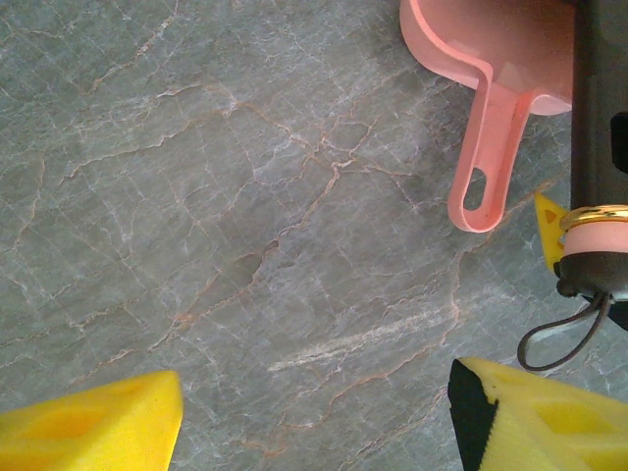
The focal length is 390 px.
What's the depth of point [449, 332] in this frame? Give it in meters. 0.24
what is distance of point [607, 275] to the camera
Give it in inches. 5
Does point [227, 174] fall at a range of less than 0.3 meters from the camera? yes
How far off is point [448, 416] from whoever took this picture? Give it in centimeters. 25
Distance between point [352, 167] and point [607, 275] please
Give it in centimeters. 13
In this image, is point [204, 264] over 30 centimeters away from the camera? no
